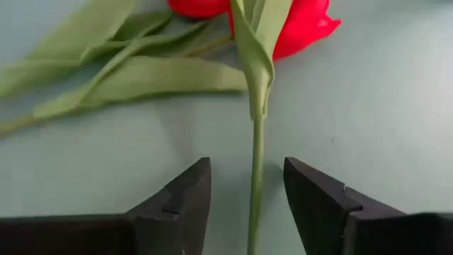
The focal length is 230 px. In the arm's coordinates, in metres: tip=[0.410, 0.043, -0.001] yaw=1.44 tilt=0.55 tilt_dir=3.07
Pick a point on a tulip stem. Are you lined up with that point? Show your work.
Tulip stem: pixel (255, 176)
Where the gripper would land: (253, 166)
Error right in the image ≈ 0.001 m
Error up in the image ≈ -0.005 m
Image right, in the arm's axes = (cos(yaw), sin(yaw)) = (cos(1.44), sin(1.44)) = (0.130, 0.991)
Image up, in the arm's axes = (-sin(yaw), cos(yaw)) = (-0.991, 0.130)
Move = error right × image right + error up × image up = 0.001 × (0.130, 0.991) + (-0.005) × (-0.991, 0.130) = (0.005, 0.000) m
New position = tip + move = (0.410, 0.043) + (0.005, 0.000) = (0.415, 0.043) m
Distance to move = √(0.005² + 0.000²) = 0.005 m
Lined up (within 0.02 m)? 0.005 < 0.02, so yes
